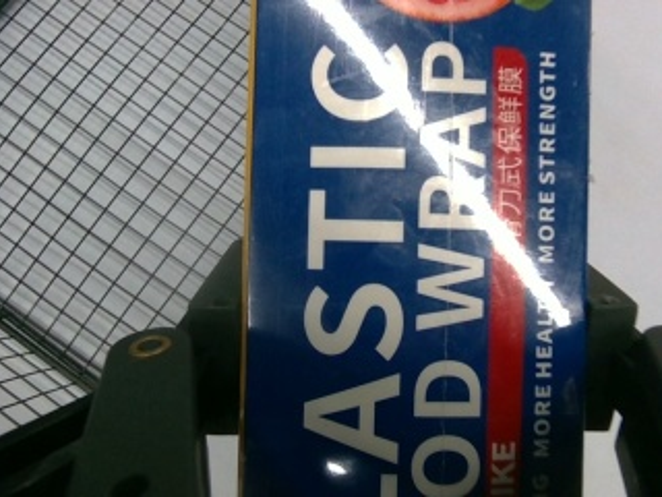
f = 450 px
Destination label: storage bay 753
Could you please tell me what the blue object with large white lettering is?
It appears to be a box of plastic food wrap.
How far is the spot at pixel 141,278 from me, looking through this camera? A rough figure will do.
23cm.
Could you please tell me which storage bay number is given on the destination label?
The destination label gives storage bay 753.
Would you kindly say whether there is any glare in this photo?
Yes, a bright streak of glare runs diagonally across the glossy printed surface.
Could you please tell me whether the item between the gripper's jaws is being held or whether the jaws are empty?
The jaws are not empty, as an item is positioned between them.
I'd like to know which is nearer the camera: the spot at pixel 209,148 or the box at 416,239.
The box at 416,239.
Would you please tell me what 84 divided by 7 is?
84 divided by 7 is 12.
